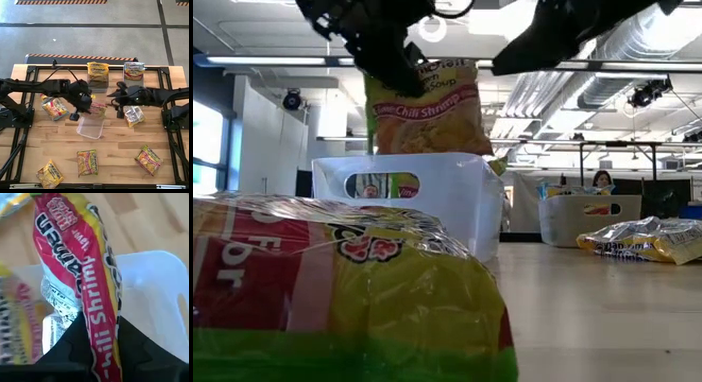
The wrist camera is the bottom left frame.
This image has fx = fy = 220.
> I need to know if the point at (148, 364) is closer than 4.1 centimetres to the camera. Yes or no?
no
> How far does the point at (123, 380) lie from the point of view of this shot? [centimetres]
6.8 centimetres
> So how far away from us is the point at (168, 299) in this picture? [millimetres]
295 millimetres
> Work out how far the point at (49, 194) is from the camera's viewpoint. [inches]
4.0 inches
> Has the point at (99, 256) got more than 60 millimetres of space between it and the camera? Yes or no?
yes
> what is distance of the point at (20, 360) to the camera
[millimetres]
158 millimetres
